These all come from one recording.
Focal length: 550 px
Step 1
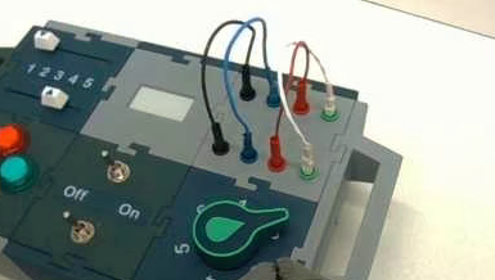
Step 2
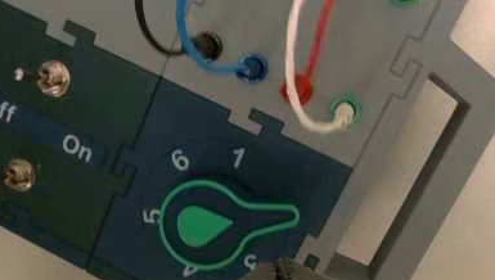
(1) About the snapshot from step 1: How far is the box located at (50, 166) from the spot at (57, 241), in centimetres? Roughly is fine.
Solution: Approx. 7 centimetres.
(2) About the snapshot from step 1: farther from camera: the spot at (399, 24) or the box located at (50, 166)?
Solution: The spot at (399, 24).
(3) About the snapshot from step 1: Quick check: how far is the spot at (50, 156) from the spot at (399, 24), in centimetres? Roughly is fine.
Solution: Approx. 39 centimetres.
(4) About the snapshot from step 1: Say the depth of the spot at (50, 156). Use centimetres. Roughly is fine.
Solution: Approx. 42 centimetres.
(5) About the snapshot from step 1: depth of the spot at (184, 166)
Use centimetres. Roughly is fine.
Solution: Approx. 41 centimetres.
